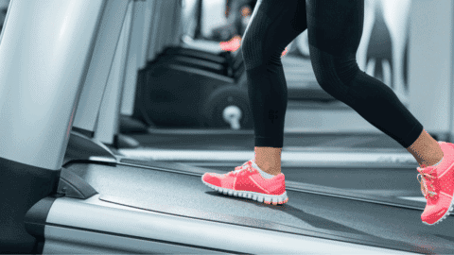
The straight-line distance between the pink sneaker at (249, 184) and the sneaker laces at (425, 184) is 0.51 m.
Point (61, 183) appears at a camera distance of 1.47 m.
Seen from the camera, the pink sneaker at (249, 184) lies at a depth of 1.63 m.
